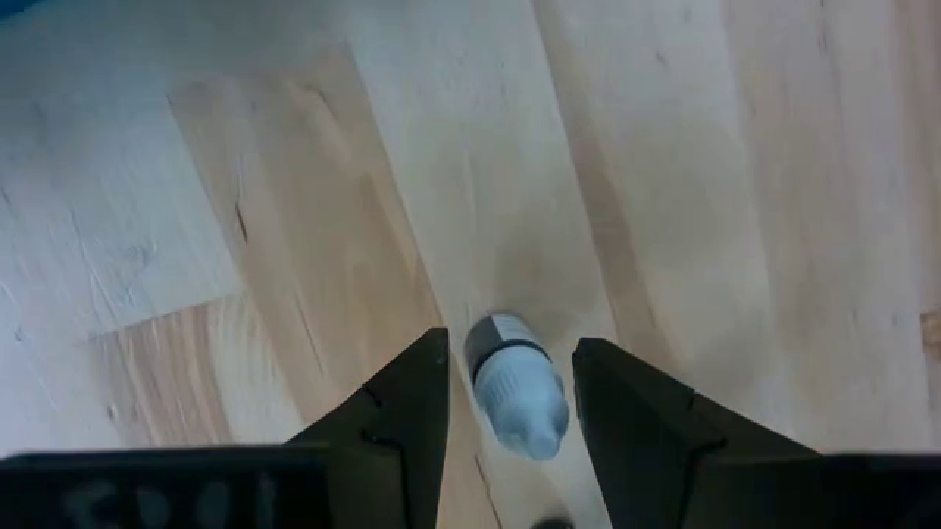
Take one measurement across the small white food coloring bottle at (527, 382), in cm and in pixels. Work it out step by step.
Real size ≈ 1.6 cm
Edges: (480, 408), (554, 368)
Size in pixels = sqrt((554 - 480)^2 + (408 - 368)^2) = 84 px
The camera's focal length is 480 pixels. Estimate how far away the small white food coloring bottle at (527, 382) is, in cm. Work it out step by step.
Depth = focal length * real size / size in pixels = 480 * 1.6 / 84 = 9.1 cm
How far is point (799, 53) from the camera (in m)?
0.121
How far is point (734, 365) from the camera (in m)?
0.135
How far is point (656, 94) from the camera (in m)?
0.119
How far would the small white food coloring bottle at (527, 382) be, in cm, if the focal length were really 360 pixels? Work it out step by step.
Depth = focal length * real size / size in pixels = 360 * 1.6 / 84 = 6.9 cm
